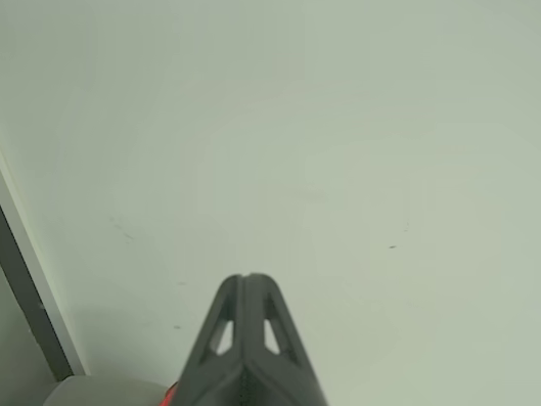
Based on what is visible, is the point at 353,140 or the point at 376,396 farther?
the point at 376,396

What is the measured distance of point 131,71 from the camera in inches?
23.35

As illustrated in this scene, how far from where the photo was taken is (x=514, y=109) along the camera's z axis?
61.5cm

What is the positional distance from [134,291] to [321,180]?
1.060 ft

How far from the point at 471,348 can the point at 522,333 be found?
71mm

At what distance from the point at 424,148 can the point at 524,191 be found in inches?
5.65

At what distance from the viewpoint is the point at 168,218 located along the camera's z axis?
677 millimetres

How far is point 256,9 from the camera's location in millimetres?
572

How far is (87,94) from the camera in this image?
0.602 meters

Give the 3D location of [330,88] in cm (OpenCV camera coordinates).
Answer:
(7.2, -13.4, 60.9)

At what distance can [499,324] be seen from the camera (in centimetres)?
70.9

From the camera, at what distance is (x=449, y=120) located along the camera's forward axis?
62.4 cm

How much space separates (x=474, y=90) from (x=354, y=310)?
1.105 ft

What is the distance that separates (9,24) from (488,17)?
53.1 cm

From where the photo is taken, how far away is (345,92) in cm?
61.1

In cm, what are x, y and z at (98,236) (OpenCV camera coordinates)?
(-24.0, 4.6, 68.4)

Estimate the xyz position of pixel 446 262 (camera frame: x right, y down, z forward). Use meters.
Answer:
(0.244, 0.082, 0.688)

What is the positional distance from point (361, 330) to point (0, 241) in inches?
21.61

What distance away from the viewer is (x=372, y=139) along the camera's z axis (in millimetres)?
635
